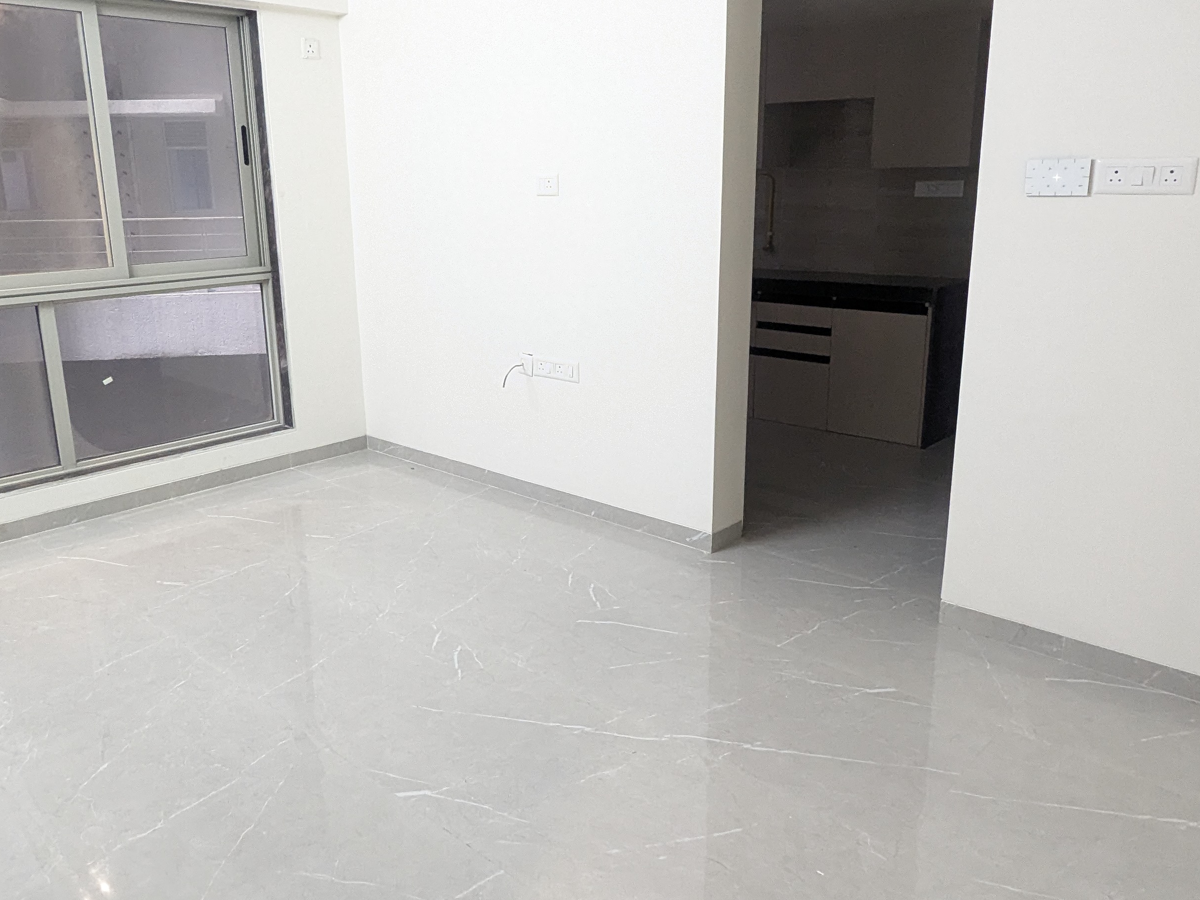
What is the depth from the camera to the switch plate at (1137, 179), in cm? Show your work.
Edges: (1093, 176), (1196, 176)
Physical size across the view ≈ 25.7 cm
Size in the image = 1196 − 1093 = 103 px
Focal length ≈ 930 px
Distance = focal length × physical size / size in the image = 930 × 25.7 / 103 = 232.0 cm
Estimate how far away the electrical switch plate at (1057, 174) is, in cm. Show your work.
Edges: (1024, 177), (1090, 176)
Physical size across the view ≈ 17.4 cm
Size in the image = √((1090 − 1024)² + (177 − 176)²) = 66 px
Distance = focal length × physical size / size in the image = 930 × 17.4 / 66 = 245.2 cm
